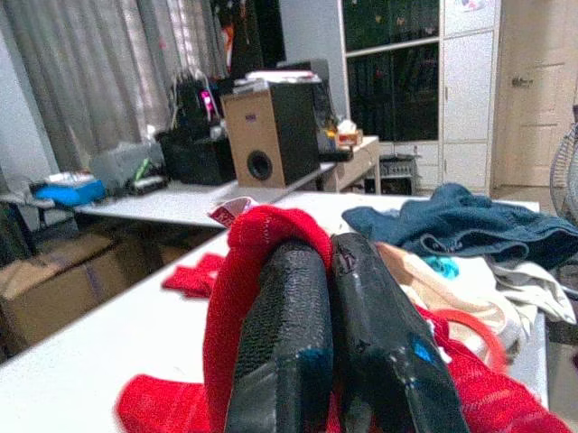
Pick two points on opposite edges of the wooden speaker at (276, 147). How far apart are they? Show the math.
Physical span ≈ 32.1 cm
Edge pixels: (265, 90), (284, 186)
Span in pixels = √((284 − 265)² + (186 − 90)²) = 98 px
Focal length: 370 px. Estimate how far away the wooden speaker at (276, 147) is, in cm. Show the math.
Depth = focal length × physical span ÷ span in pixels = 370 × 32.1 ÷ 98 = 121.2 cm
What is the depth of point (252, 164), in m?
1.321
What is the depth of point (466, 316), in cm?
39.7
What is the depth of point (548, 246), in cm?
57.0
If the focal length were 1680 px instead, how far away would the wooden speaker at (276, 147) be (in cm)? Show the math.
Depth = focal length × physical span ÷ span in pixels = 1680 × 32.1 ÷ 98 = 550.3 cm
